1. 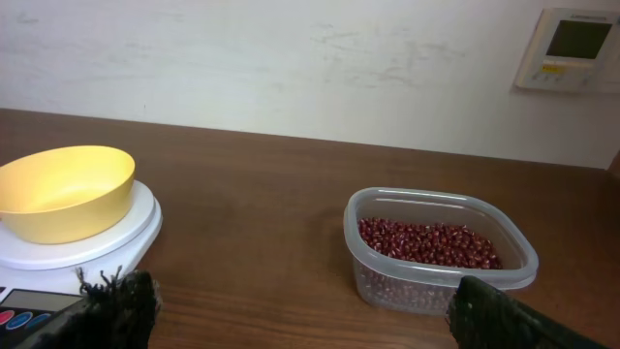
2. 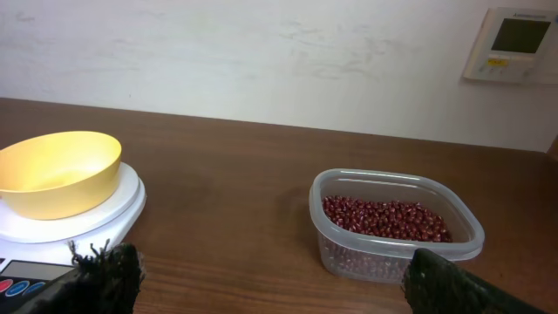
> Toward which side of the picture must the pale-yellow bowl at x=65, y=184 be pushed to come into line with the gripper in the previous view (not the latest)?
Right
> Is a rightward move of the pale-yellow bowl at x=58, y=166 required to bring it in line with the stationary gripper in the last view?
Yes
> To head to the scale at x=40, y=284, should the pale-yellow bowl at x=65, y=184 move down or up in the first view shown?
Down
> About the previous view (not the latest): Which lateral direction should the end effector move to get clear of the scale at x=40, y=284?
Right
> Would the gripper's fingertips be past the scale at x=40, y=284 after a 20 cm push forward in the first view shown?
Yes
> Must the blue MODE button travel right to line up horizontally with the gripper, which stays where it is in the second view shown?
Yes
